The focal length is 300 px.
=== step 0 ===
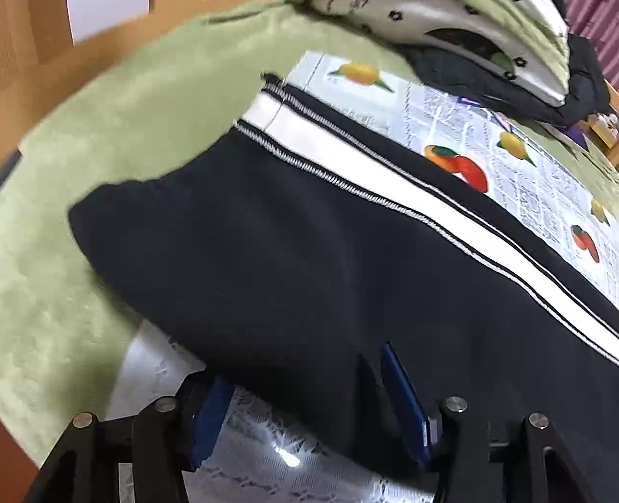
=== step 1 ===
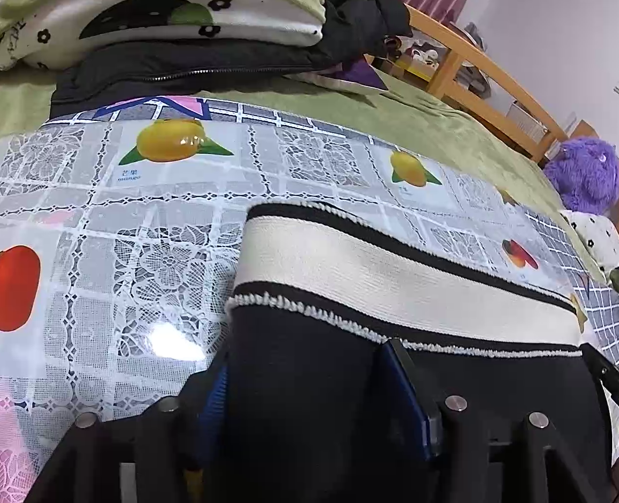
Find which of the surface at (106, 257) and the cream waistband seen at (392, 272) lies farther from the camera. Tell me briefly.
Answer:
Farther: the surface at (106, 257)
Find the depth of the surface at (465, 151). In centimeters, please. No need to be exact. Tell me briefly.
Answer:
Its depth is about 55 cm.
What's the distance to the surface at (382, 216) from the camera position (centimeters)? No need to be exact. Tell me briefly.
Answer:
Around 24 cm.
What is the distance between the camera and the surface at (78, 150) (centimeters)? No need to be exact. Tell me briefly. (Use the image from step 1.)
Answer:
That's 17 cm.
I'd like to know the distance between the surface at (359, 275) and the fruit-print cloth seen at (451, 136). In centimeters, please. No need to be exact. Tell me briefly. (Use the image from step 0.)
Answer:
Straight line: 25 cm.
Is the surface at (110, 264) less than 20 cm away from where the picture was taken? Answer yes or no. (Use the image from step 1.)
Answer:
yes
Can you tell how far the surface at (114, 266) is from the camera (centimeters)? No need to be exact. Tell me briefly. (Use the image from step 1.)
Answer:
13 cm or so.
